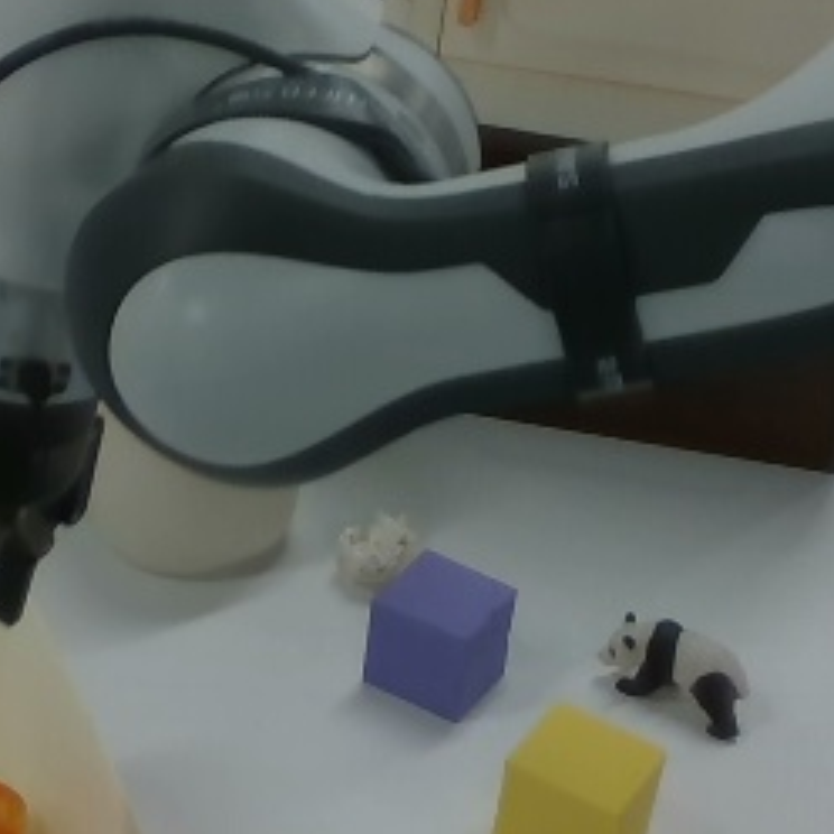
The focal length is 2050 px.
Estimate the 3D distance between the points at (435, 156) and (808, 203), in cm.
13.3
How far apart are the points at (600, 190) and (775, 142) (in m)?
0.045
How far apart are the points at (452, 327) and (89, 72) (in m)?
0.147
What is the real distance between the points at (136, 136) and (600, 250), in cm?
17.0
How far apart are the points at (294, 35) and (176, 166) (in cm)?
7.8
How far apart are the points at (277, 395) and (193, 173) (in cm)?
6.4
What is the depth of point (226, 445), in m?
0.560
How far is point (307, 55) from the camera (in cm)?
61.7
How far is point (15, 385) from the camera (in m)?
0.679
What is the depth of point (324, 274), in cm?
53.6
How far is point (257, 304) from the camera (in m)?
0.538
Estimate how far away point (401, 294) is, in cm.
53.6
